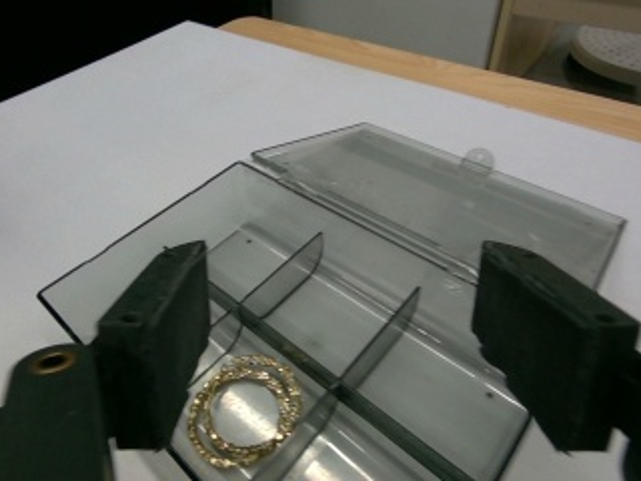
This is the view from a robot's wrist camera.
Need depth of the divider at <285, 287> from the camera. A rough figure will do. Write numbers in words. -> Twenty-two centimetres.
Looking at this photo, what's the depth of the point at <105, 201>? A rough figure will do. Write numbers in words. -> Thirty centimetres.
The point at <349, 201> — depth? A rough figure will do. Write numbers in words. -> Twenty-two centimetres.
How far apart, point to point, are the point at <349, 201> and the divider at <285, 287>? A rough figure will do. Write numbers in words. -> Five centimetres.
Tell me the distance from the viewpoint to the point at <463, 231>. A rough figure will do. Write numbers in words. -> Twenty-five centimetres.
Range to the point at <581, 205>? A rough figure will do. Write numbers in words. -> Twenty-six centimetres.
